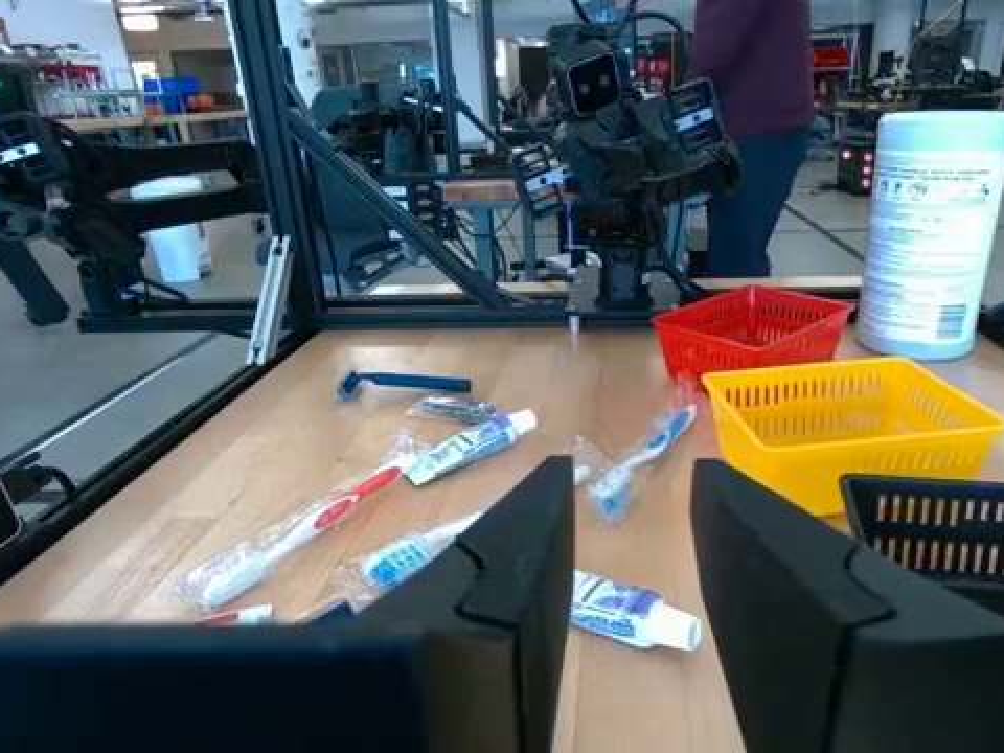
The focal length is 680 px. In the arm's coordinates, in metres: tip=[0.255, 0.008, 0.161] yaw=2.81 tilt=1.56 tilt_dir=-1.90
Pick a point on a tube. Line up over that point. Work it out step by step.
Tube: pixel (488, 438)
Where the gripper would land: below the picture
Gap right in the picture ≈ -0.081 m
Gap up in the picture ≈ 0.341 m
Picture right, in the arm's axes = (cos(yaw), sin(yaw)) = (cos(2.81), sin(2.81)) = (-0.946, 0.326)
Picture up, in the arm's axes = (-sin(yaw), cos(yaw)) = (-0.326, -0.946)
Move = gap right × picture right + gap up × picture up = -0.081 × (-0.946, 0.326) + 0.341 × (-0.326, -0.946) = (-0.035, -0.349) m
New position = tip + move = (0.255, 0.008) + (-0.035, -0.349) = (0.220, -0.341) m
Length of the move = √((-0.035)² + (-0.349)²) = 0.351 m
Already lined up (within 0.02 m)? 0.351 ≥ 0.02, so no
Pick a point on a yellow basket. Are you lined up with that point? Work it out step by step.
Yellow basket: pixel (818, 421)
Where the gripper would land: below the picture
Gap right in the picture ≈ 0.151 m
Gap up in the picture ≈ 0.331 m
Picture right, in the arm's axes = (cos(yaw), sin(yaw)) = (cos(2.81), sin(2.81)) = (-0.946, 0.326)
Picture up, in the arm's axes = (-sin(yaw), cos(yaw)) = (-0.326, -0.946)
Move = gap right × picture right + gap up × picture up = 0.151 × (-0.946, 0.326) + 0.331 × (-0.326, -0.946) = (-0.251, -0.264) m
New position = tip + move = (0.255, 0.008) + (-0.251, -0.264) = (0.004, -0.256) m
Length of the move = √((-0.251)² + (-0.264)²) = 0.364 m
Lined up (within 0.02 m)? 0.364 ≥ 0.02, so no
